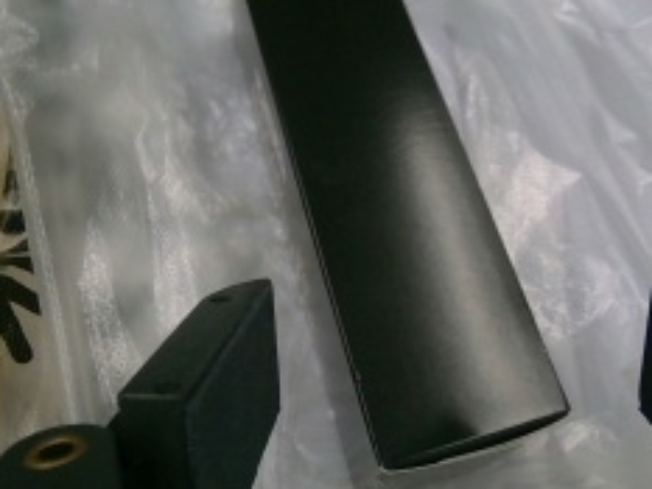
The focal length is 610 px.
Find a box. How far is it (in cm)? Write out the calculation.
Position in the image: (404, 208)
Endpoints: (305, 211), (469, 163)
Apparent size = sqrt((469 - 305)**2 + (211 - 163)**2) = 171 px
Physical size ~ 4.7 cm
Distance = focal length * physical size / apparent size = 610 * 4.7 / 171 = 16.8 cm
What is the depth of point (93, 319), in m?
0.160
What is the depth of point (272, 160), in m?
0.217
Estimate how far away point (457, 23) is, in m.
0.240
